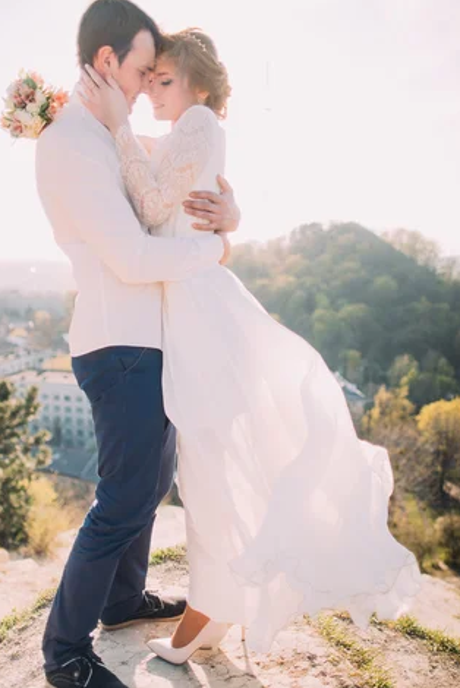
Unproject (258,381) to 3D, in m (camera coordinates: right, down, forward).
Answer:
(0.12, 0.15, 2.43)

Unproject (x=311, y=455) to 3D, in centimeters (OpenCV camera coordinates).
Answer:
(32, 45, 234)

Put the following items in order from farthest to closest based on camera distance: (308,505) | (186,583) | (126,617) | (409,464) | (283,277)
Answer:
(283,277)
(409,464)
(186,583)
(126,617)
(308,505)

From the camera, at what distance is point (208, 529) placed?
243cm

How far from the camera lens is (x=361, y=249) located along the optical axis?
57.9 meters

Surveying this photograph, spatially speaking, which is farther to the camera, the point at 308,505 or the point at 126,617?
the point at 126,617

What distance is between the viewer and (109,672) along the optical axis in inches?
96.8

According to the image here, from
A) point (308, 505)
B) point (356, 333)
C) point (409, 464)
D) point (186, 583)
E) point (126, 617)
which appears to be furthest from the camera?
point (356, 333)

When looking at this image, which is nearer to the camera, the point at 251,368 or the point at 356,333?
the point at 251,368

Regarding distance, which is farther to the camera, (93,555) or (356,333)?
(356,333)

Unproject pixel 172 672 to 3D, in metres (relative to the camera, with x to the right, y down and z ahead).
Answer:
(-0.27, 1.51, 2.68)

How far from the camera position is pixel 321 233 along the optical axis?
63.4 m

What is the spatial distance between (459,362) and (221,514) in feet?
150

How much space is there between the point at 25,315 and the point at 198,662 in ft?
219

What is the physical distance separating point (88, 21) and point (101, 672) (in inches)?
105

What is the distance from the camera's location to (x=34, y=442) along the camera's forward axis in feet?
44.0

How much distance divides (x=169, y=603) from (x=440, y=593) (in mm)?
5594

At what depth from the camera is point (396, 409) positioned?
31.5 meters

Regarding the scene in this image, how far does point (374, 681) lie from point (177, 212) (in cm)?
226

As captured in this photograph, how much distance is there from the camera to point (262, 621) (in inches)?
88.6

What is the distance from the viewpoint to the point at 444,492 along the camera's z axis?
86.6 feet

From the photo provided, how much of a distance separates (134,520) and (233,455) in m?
0.49

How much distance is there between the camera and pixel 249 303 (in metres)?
2.54
